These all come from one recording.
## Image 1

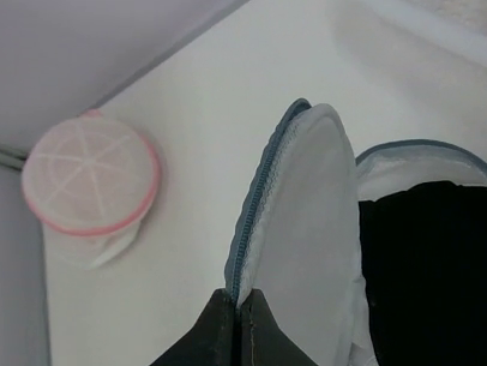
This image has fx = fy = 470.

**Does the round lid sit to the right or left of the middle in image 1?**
Left.

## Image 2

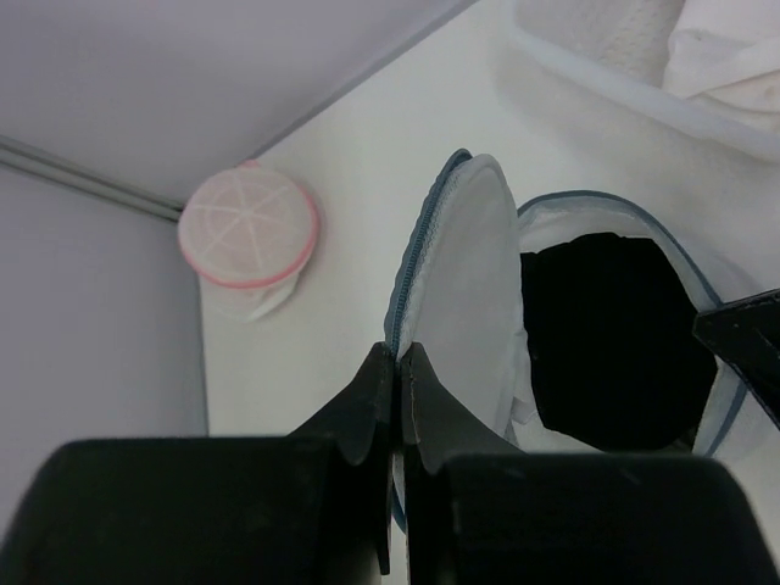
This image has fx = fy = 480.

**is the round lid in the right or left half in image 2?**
Left.

